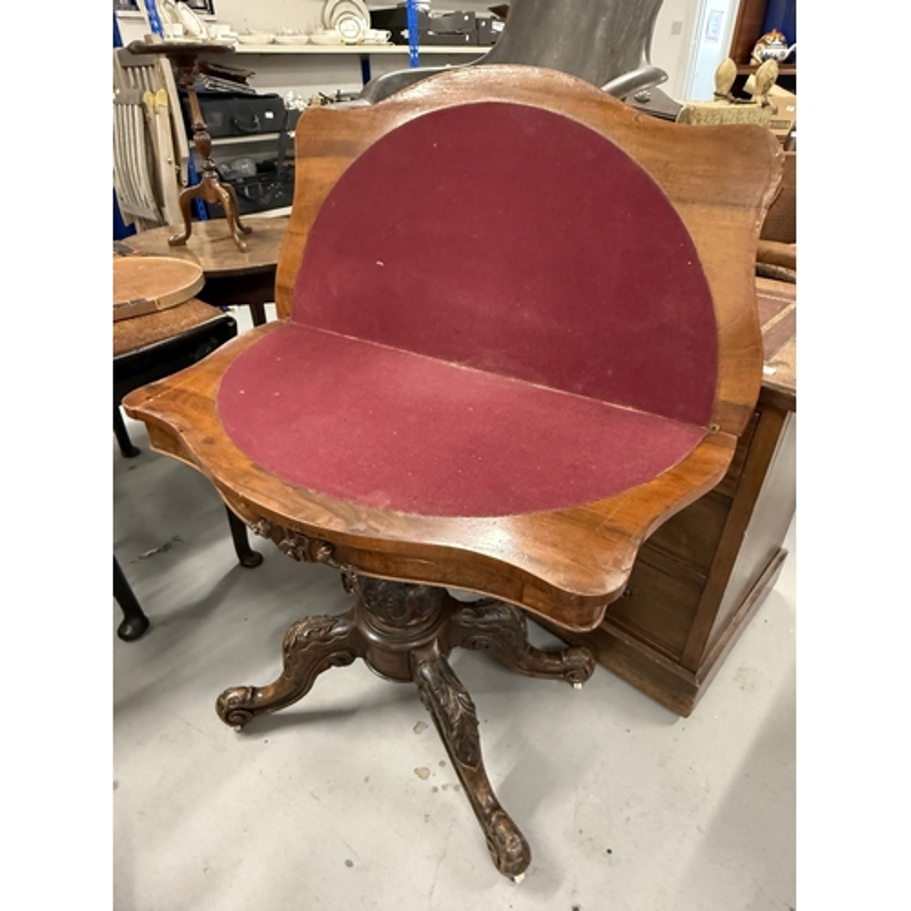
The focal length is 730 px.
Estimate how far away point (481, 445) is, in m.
0.893
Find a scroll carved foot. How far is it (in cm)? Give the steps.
Position in the image: (469, 758)
Opposite edges: (425, 649), (520, 877)
Apparent size = sqrt((520 - 425)^2 + (877 - 649)^2) = 247 px
Physical size ≈ 40.0 cm
Distance from the camera = focal length * physical size / apparent size = 730 * 40.0 / 247 = 118.2 cm
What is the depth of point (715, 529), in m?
1.218
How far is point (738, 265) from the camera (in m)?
0.865
